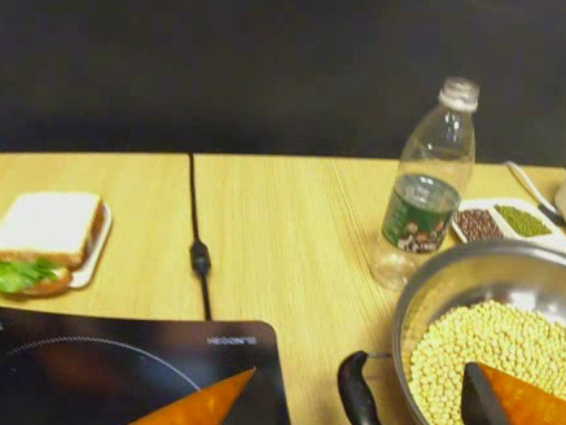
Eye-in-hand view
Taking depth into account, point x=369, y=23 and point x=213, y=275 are 38 centimeters apart.
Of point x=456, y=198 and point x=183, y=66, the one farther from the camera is point x=183, y=66.
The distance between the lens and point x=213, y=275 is 39 centimeters.
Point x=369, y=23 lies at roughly 46 centimeters from the camera.
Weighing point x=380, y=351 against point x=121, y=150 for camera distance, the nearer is point x=380, y=351.
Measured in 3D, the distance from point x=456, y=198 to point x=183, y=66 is 38 centimeters.
